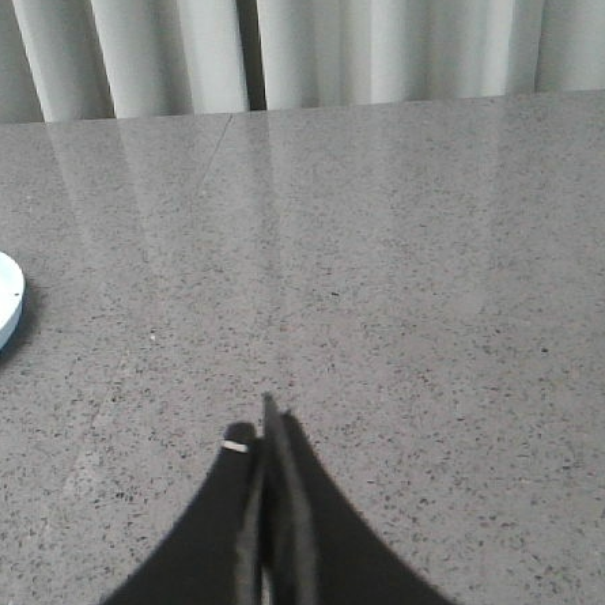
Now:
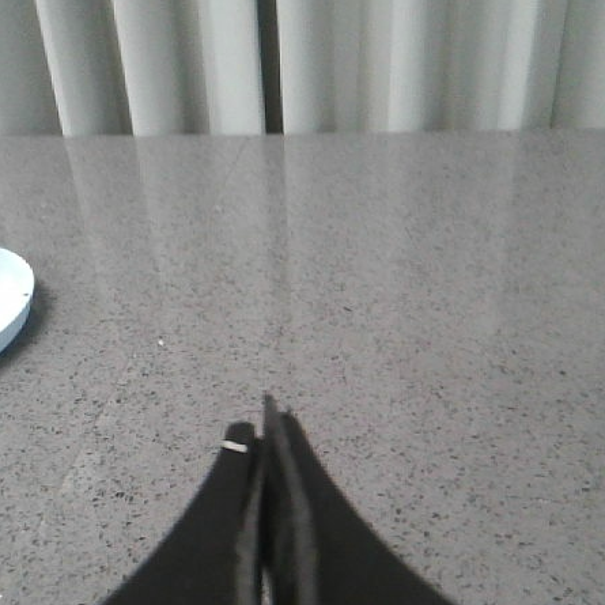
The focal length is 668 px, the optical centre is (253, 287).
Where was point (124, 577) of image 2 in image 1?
[128, 577]
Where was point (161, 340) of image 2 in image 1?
[152, 335]
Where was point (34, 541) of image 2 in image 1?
[40, 546]
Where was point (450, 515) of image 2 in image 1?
[437, 500]
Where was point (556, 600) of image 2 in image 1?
[537, 578]
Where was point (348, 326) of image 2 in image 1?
[336, 312]
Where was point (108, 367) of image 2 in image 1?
[102, 365]
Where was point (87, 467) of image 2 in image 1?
[87, 468]
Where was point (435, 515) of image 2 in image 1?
[423, 501]
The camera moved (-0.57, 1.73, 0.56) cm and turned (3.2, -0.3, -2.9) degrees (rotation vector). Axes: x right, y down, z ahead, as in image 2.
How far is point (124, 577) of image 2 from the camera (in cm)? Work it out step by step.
Same point in image 1: (128, 577)
Lens distortion: small
Without the rotation = (128, 577) rotated by (-3.2, 0.3, 2.9) degrees = (113, 615)
Disparity in y = 615 - 577 = 38 px
Pixels from centre = 615 - 287 = 328 px
Depth = (focal length * move down - pixels from centre * move ahead) / disparity = (668 * 1.73 - 328 * 0.56) / 38 = (1155.64 - 183.68) / 38 = 971.96 / 38 = 25.6 cm
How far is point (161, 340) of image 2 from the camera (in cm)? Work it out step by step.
Same point in image 1: (152, 335)
Lens distortion: small
Without the rotation = (152, 335) rotated by (-3.2, 0.3, 2.9) degrees = (152, 368)
Disparity in y = 368 - 340 = 28 px
Pixels from centre = 368 - 287 = 81 px
Depth = (focal length * move down - pixels from centre * move ahead) / disparity = (668 * 1.73 - 81 * 0.56) / 28 = (1155.64 - 45.36) / 28 = 1110.28 / 28 = 39.7 cm
